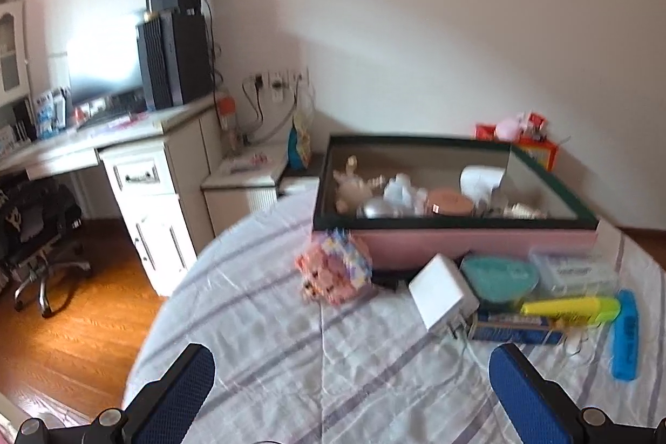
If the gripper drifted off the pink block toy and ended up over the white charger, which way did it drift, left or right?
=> right
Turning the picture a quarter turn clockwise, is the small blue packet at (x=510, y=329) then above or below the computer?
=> below
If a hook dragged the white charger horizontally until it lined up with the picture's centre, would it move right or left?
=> left
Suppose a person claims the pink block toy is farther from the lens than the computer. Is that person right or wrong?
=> wrong
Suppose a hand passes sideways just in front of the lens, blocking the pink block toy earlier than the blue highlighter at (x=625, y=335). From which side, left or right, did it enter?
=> left
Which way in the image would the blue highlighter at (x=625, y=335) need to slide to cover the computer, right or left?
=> left
